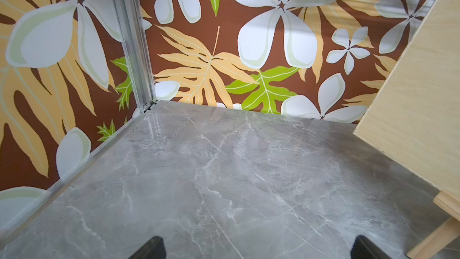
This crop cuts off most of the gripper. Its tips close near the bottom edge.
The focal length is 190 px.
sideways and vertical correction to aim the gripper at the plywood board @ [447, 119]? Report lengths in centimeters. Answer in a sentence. It needs 20 cm right and 1 cm up.
